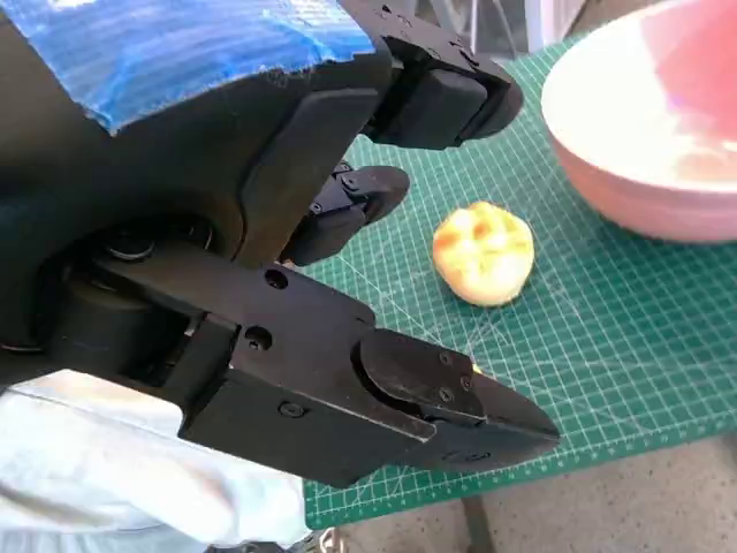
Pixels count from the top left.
- I want the one farther from the camera, pixel 522,70 or pixel 717,96.
- Pixel 522,70.
- Can you tell if pixel 457,333 is more than 64 centimetres away from the camera?
- No.
- Estimate the camera's range to pixel 621,245.
- 34.2 centimetres.
- Estimate the camera's range to pixel 523,254.
- 33.0 centimetres.
- Need depth of pixel 458,298 from the camera.
- 36.5 centimetres.
- How far does pixel 575,51 lie from the point of view of this shot?
- 33.1 centimetres.
- How much distance lies between pixel 717,96 and pixel 523,254, point to point?
- 20.1 centimetres.
- Say how far pixel 458,298 is from pixel 575,51.
- 20.4 centimetres.
